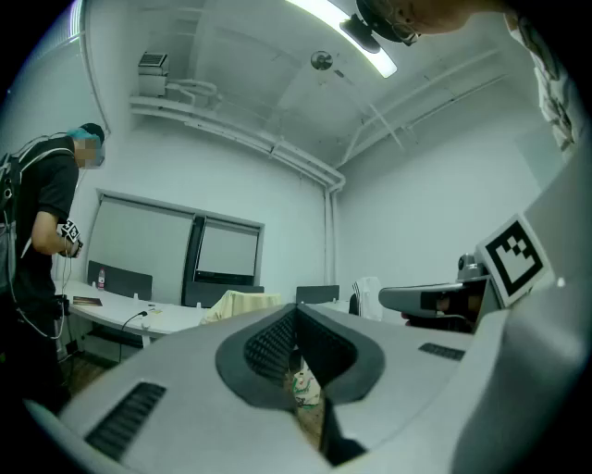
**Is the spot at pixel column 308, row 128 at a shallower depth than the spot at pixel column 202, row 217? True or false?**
False.

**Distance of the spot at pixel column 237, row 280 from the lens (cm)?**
160 cm.

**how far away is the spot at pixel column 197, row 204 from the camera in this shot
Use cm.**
133 cm.

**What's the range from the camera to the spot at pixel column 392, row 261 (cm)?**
157 cm.

